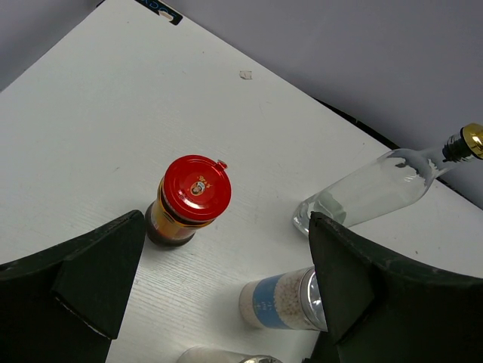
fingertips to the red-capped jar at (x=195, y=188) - 12.8 centimetres
